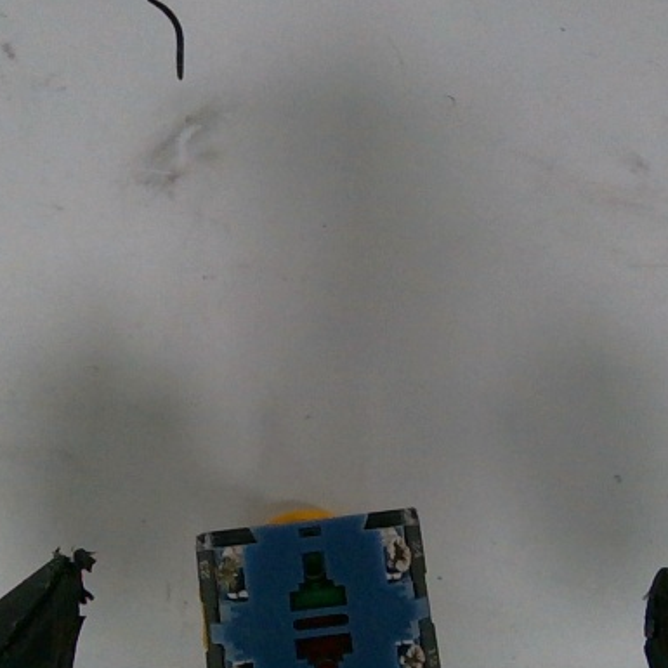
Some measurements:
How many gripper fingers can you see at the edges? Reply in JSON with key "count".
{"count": 2}
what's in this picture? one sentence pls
A wrist-camera view of a scuffed whitish-grey surface with a blue and black boxy object near the bottom, a bit of yellow behind it, dark gripper tips at the lower corners and a thin black wire-like piece at the top left.
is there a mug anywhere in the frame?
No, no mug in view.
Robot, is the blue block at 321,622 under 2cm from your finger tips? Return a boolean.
True
